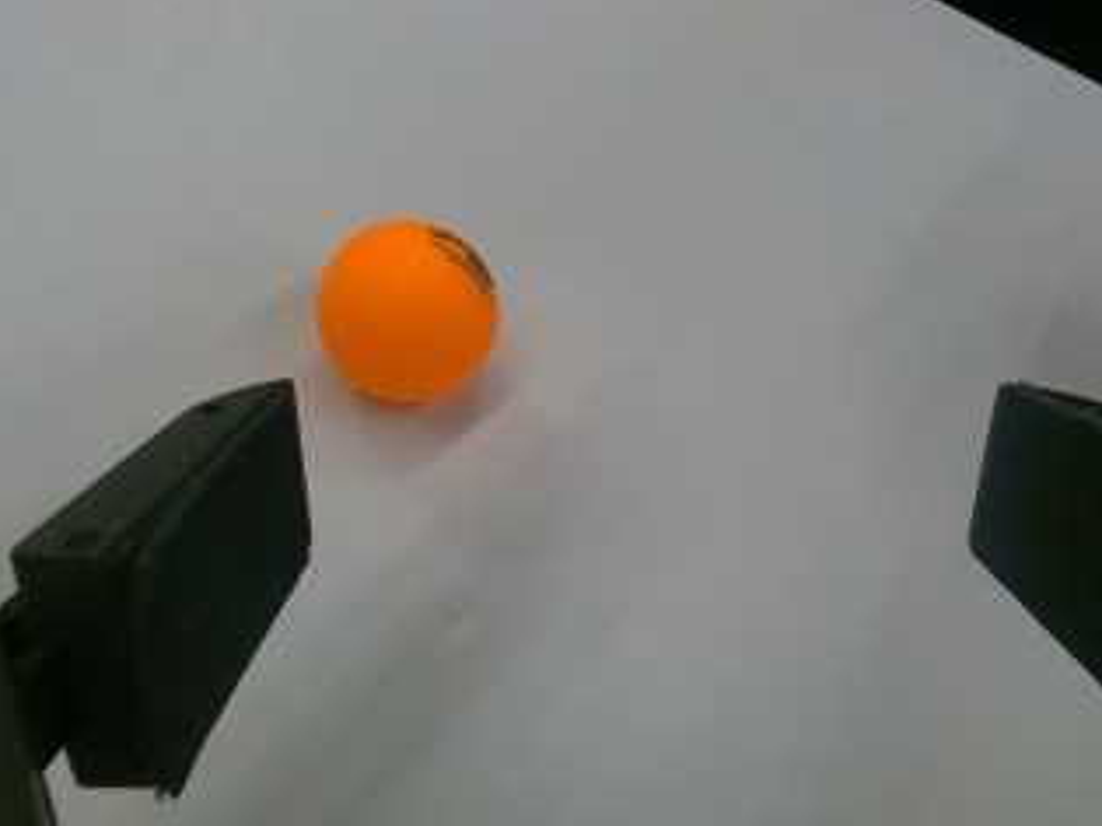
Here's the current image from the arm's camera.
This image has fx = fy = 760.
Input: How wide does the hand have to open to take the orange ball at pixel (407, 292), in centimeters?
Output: 3.9 centimeters
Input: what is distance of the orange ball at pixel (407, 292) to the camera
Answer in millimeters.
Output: 157 millimeters
